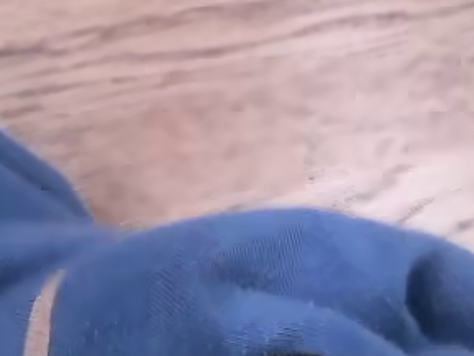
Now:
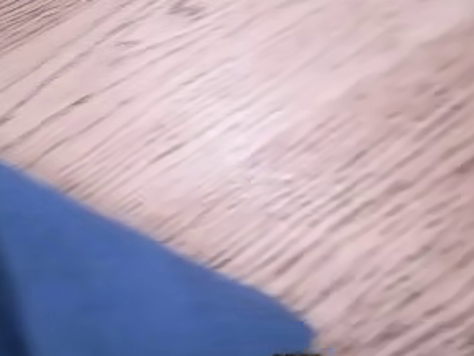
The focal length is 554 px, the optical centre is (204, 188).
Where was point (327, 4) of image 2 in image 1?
out of view
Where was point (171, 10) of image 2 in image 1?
out of view
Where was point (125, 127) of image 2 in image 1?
out of view
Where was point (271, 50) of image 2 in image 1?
out of view
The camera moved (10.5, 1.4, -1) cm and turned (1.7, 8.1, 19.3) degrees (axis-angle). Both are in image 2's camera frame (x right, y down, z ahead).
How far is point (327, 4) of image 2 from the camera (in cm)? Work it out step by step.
In image 1: out of view, so can't triangulate
Estimated depth ≈ 16.0 cm
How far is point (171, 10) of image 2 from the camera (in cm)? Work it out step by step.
In image 1: out of view, so can't triangulate
Estimated depth ≈ 16.8 cm
